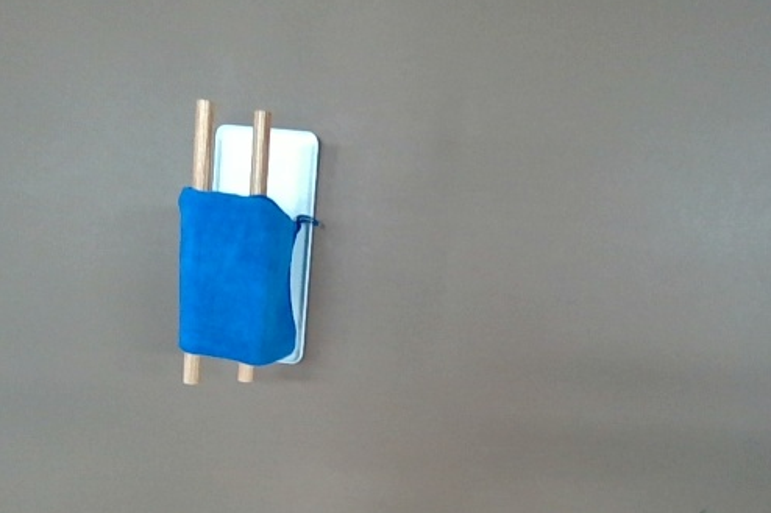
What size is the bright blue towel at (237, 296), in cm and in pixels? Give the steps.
True size ≈ 14.3 cm
Opposite edges: (236, 360), (239, 197)
Size in pixels = √((239 - 236)² + (360 - 197)²) = 163 px
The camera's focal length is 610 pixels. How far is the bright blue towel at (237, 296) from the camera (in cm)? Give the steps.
Distance from the camera = focal length × true size / size in pixels = 610 × 14.3 / 163 = 53.5 cm
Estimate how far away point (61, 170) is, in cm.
63.9
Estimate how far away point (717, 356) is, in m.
0.628
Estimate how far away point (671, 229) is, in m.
0.613
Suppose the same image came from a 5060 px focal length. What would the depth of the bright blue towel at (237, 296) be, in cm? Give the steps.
Distance from the camera = focal length × true size / size in pixels = 5060 × 14.3 / 163 = 443.9 cm
